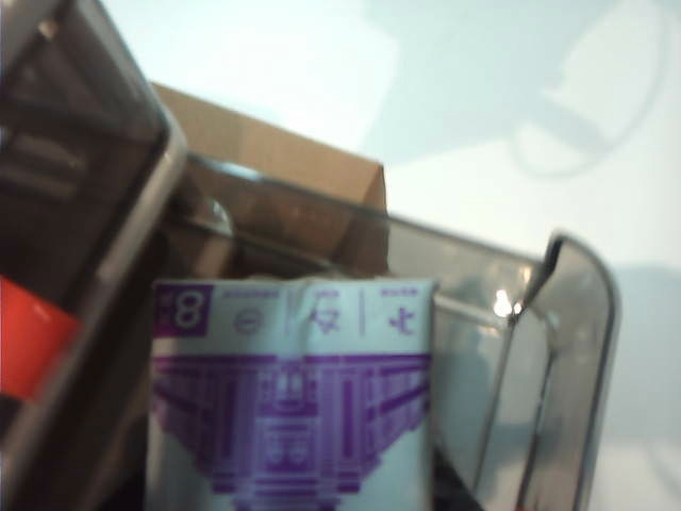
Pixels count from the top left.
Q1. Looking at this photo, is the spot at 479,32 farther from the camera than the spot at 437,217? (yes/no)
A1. Yes

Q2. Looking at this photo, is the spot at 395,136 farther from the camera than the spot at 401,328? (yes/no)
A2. Yes

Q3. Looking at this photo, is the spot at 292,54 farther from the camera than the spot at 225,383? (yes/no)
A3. Yes

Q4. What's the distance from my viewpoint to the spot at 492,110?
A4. Around 30.1 cm

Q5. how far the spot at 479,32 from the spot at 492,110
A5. Around 6.7 cm

